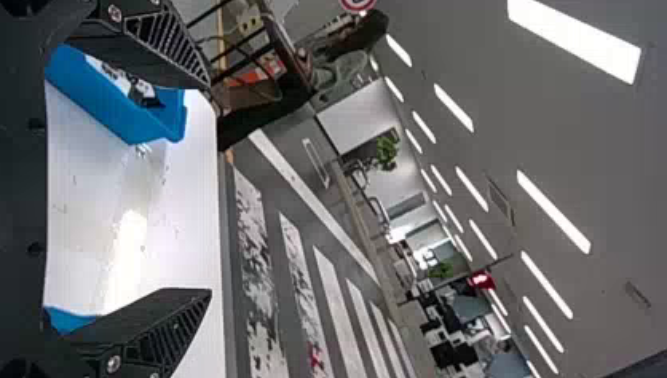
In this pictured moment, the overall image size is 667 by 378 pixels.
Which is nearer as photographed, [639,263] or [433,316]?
[639,263]

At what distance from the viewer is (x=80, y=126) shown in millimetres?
454

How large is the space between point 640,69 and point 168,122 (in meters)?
2.579

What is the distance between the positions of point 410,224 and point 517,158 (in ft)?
11.193

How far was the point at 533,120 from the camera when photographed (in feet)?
11.510

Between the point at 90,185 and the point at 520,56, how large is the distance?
12.135ft

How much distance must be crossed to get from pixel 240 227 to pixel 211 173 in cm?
188.0

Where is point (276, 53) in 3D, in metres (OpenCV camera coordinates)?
(-0.297, -0.713, 1.811)

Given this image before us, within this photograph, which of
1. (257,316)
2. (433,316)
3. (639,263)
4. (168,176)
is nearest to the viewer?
(168,176)

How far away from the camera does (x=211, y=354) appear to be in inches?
18.61

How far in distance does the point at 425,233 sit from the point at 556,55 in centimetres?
492.1

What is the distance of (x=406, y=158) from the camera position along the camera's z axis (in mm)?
7559

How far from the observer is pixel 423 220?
7341mm

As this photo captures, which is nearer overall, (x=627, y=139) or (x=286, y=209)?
(x=627, y=139)

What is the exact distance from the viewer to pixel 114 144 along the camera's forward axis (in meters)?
0.498

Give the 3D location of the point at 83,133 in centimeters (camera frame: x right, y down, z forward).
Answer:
(-32.9, -7.4, 45.5)

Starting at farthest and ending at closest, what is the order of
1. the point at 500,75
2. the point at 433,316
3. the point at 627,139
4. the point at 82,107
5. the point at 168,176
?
the point at 433,316
the point at 500,75
the point at 627,139
the point at 168,176
the point at 82,107

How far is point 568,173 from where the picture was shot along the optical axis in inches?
132.09

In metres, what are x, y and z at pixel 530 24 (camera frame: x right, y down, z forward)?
(1.591, -1.330, 2.750)

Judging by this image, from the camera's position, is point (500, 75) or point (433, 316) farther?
point (433, 316)

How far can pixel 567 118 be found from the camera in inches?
118.55

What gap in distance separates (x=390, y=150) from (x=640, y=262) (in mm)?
5059

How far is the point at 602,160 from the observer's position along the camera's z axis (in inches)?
111.56
